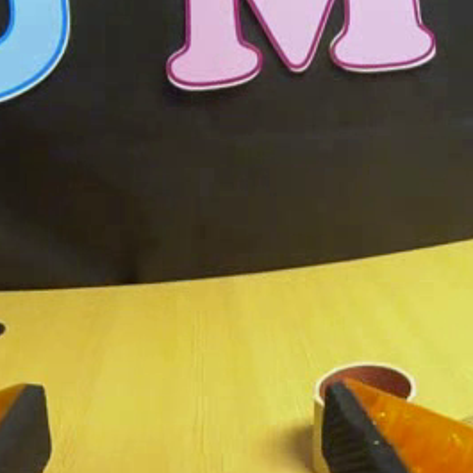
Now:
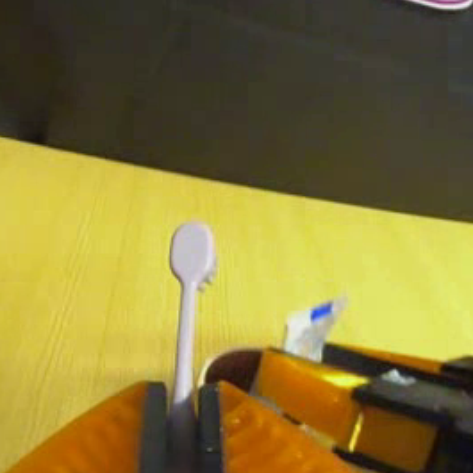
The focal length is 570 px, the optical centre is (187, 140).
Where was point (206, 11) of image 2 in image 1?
[232, 136]
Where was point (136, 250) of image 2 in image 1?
[246, 345]
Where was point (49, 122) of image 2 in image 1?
[137, 264]
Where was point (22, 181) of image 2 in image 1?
[136, 312]
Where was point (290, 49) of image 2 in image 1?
[309, 144]
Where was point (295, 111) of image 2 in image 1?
[334, 191]
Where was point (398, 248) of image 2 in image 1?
[465, 273]
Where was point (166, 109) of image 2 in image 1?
[232, 223]
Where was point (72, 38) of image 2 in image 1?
[135, 188]
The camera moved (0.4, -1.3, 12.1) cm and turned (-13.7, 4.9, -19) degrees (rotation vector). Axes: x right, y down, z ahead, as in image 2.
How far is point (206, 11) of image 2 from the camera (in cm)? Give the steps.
In image 1: (232, 136)
Lens distortion: too large to triangulate
Depth by eye ≈ 56.9 cm
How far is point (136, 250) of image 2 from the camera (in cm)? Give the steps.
In image 1: (246, 345)
Lens distortion: too large to triangulate
Depth by eye ≈ 53.2 cm
